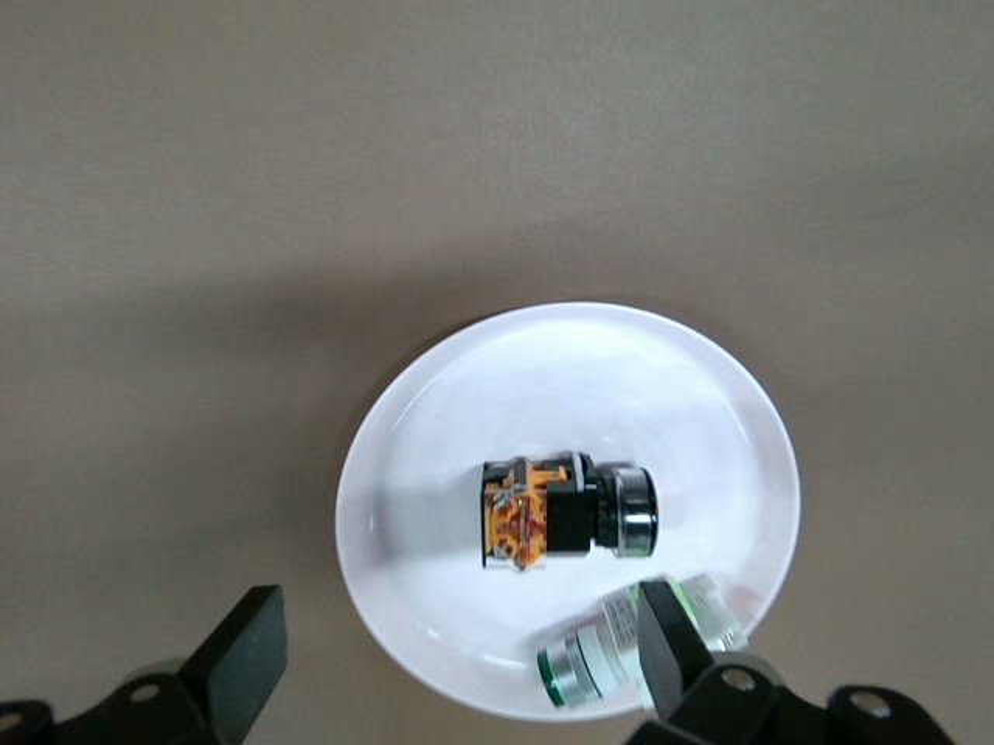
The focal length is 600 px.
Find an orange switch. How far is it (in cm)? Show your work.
Position in the image: (563, 512)
Edges: (480, 518), (657, 499)
Apparent size = sqrt((657 - 480)^2 + (518 - 499)^2) = 178 px
Physical size ≈ 6.7 cm
Distance from the camera = focal length * physical size / apparent size = 600 * 6.7 / 178 = 22.6 cm
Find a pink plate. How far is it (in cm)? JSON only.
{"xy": [466, 412], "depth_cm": 24.0}
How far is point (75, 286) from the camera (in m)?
0.226
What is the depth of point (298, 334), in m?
0.234
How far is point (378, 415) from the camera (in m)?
0.226
